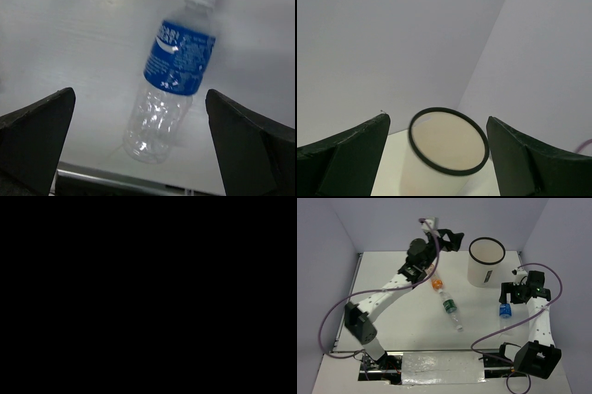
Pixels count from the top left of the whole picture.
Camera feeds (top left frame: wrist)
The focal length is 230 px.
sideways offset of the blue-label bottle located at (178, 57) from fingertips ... 1.4 in right
